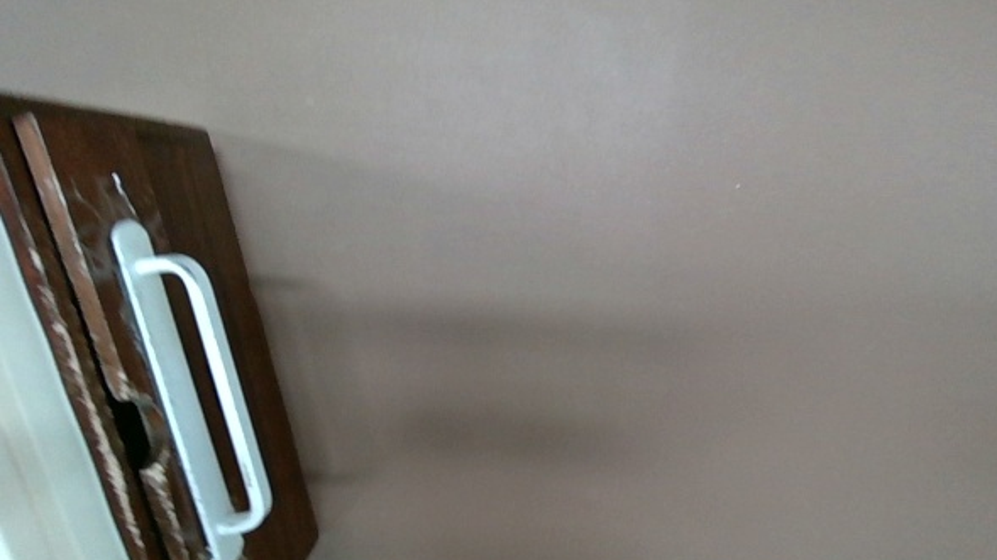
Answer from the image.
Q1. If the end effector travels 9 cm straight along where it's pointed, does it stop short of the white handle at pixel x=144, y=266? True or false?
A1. true

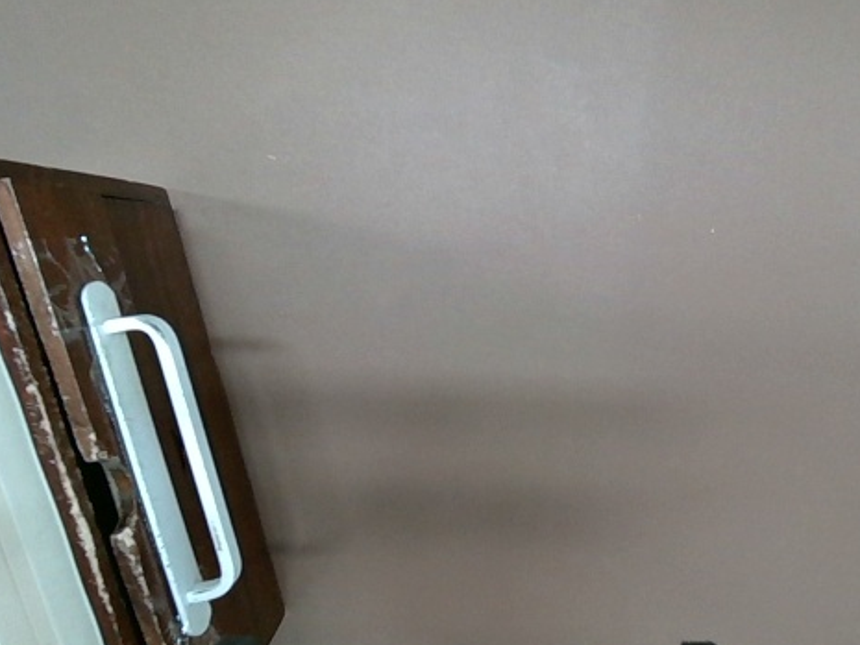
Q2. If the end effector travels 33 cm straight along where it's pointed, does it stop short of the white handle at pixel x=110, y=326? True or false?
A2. false

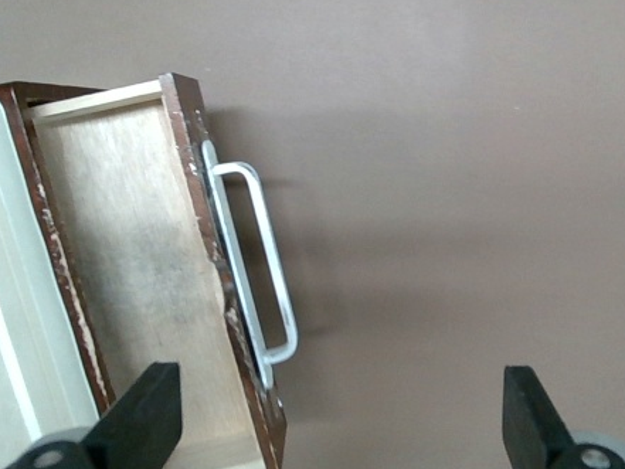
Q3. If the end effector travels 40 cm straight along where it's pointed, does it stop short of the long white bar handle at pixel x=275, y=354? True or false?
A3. false

